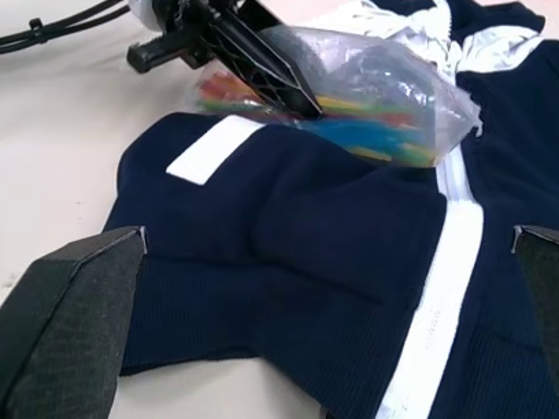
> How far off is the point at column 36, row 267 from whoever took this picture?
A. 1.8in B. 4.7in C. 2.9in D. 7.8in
C. 2.9in
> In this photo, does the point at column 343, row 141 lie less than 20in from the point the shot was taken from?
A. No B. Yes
B. Yes
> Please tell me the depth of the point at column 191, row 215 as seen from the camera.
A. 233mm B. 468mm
A. 233mm
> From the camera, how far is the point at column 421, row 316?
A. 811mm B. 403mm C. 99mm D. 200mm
D. 200mm
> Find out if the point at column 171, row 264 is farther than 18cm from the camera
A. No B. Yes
B. Yes
